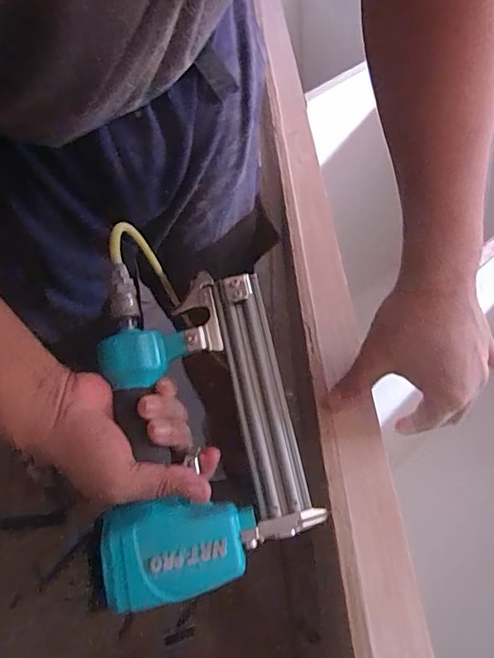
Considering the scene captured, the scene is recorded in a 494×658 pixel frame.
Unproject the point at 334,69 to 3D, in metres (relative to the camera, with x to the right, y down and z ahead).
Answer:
(0.174, -0.515, 0.943)

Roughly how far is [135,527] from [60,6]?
30.5 cm

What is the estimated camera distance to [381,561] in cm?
33.5

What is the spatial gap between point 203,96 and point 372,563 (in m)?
0.418

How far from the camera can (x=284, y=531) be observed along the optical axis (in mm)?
348

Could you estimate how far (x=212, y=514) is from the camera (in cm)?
34.5

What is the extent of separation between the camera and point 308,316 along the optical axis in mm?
460

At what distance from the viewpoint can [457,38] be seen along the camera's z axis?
0.902ft

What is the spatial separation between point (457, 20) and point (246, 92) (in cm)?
26.2

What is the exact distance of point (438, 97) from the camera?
0.292m

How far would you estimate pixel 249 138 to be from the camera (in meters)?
0.518

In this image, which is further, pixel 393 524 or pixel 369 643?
pixel 393 524

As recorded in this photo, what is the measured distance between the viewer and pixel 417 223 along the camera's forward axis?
32.0 centimetres

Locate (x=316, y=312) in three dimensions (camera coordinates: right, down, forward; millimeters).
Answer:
(67, -17, 463)

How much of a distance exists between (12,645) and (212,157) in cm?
86.4

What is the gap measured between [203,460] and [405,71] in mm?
302

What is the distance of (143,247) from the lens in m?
0.537

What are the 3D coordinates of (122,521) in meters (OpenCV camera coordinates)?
(-0.086, 0.133, 0.337)

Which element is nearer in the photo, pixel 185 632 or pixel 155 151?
pixel 155 151

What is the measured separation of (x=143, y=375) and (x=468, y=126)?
0.926 ft

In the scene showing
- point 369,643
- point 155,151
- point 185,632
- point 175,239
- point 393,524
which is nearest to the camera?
point 369,643

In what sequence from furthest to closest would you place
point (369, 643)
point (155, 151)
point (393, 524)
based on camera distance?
point (155, 151) > point (393, 524) > point (369, 643)

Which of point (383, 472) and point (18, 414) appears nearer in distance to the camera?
point (18, 414)
